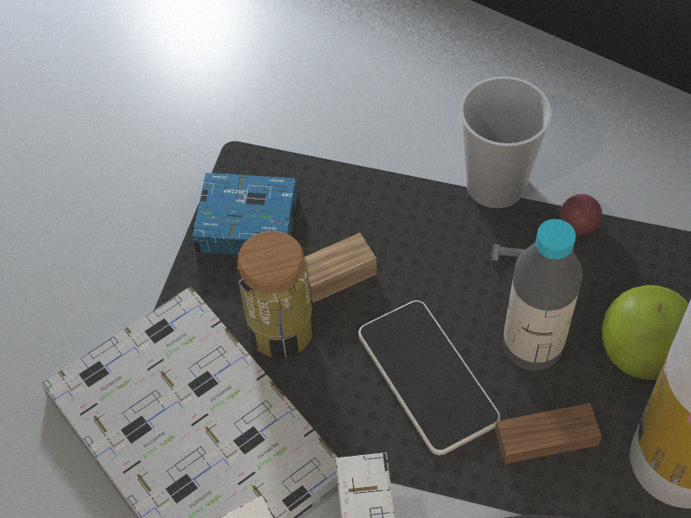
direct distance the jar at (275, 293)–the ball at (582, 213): 31.7 cm
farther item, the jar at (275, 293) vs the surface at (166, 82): the surface at (166, 82)
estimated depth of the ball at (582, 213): 111.1 cm
